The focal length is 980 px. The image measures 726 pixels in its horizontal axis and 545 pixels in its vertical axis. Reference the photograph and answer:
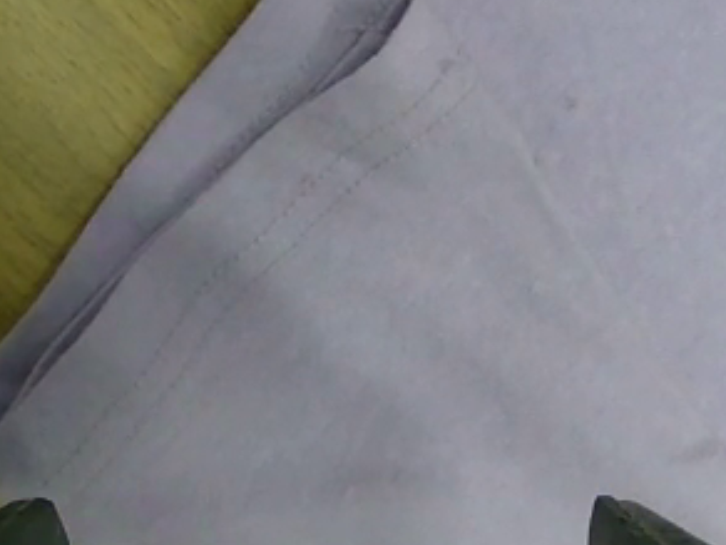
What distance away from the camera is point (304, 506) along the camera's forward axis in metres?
0.20

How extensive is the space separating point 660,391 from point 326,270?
97mm

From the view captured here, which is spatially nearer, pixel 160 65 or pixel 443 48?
pixel 160 65

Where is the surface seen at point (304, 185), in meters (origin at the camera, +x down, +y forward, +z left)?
(-0.016, 0.193, 0.011)

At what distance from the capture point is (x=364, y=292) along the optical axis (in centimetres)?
20.2

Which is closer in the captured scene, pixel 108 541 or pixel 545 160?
pixel 108 541

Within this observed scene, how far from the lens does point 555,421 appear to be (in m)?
0.23

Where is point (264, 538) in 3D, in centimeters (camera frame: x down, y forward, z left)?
(5.6, 20.0, 2.1)

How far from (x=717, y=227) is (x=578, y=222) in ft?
0.14

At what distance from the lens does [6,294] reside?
0.564 feet

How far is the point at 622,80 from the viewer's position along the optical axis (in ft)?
0.73

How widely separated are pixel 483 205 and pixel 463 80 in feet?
0.08

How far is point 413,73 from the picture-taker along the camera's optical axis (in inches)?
7.83

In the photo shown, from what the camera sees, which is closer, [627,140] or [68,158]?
[68,158]

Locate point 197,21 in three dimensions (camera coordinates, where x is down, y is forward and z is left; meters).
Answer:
(-0.044, 0.180, 0.029)

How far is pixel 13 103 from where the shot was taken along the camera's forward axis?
16.8 cm

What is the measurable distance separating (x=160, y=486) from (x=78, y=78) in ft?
0.25

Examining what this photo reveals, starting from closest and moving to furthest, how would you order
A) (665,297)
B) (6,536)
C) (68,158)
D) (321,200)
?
1. (6,536)
2. (68,158)
3. (321,200)
4. (665,297)

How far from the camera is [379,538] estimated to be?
0.21 metres

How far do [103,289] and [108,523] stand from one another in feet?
0.15

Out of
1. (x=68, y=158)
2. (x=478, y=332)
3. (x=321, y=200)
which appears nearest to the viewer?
(x=68, y=158)

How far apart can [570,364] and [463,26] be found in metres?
0.08

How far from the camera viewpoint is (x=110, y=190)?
17.7 cm
